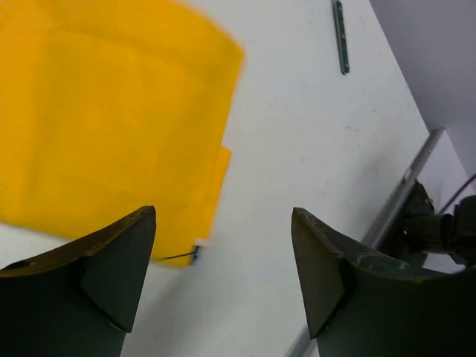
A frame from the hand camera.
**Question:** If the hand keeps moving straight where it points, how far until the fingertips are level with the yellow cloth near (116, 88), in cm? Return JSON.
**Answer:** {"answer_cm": 14.7}

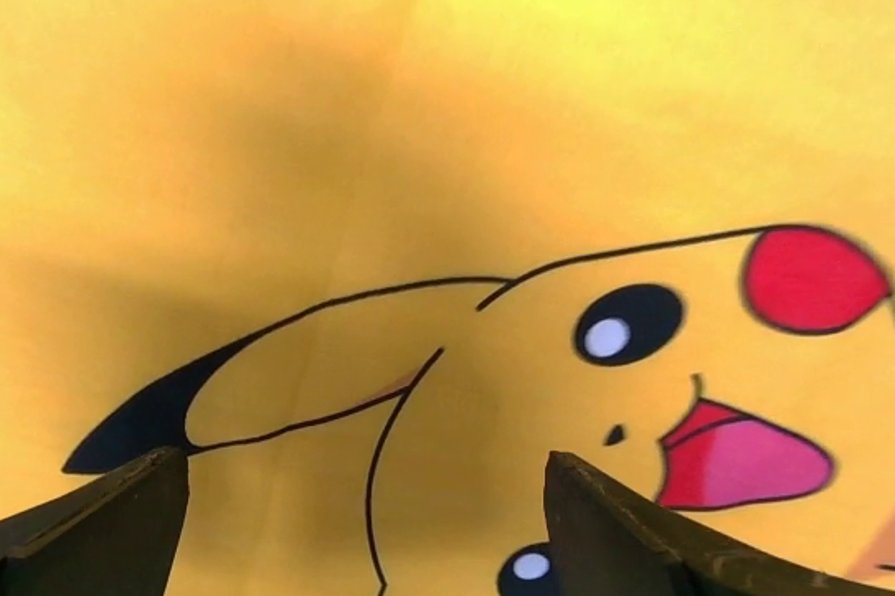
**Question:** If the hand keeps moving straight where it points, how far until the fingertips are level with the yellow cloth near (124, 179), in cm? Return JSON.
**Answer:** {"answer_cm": 5.7}

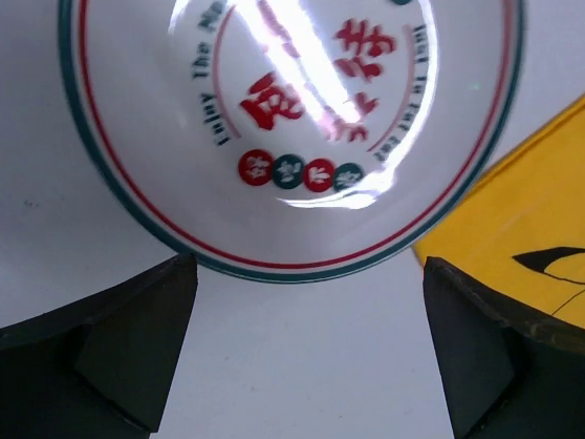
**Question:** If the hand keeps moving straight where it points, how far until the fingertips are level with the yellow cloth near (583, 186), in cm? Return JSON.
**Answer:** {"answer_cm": 11.5}

